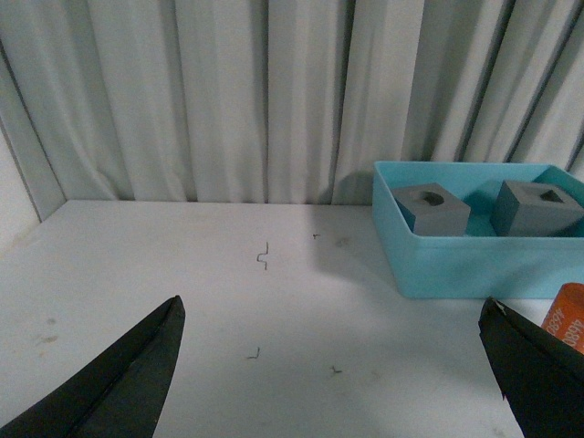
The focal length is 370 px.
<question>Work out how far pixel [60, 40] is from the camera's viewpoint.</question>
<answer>Approx. 0.529 metres</answer>
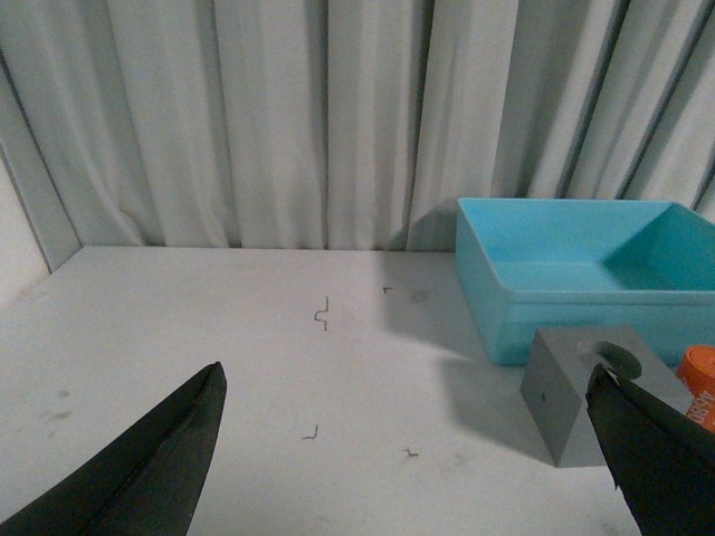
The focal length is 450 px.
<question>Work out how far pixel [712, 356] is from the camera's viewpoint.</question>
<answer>Approx. 0.371 metres</answer>
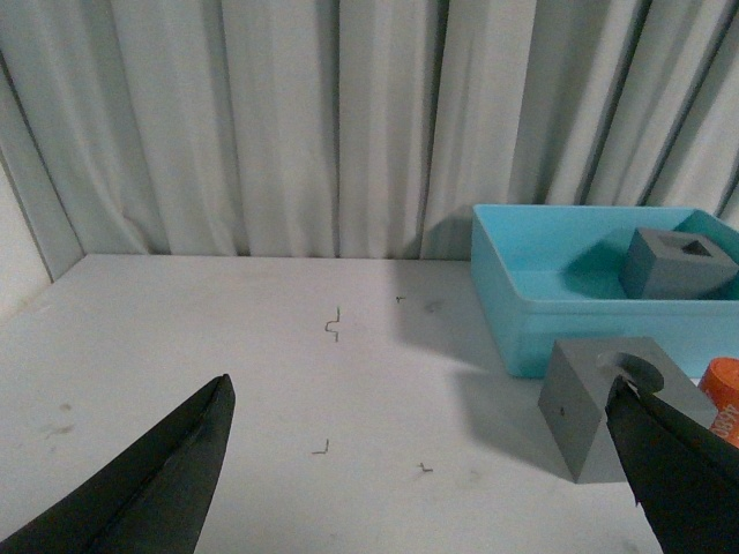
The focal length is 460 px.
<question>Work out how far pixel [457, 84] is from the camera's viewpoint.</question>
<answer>Approx. 0.538 metres</answer>
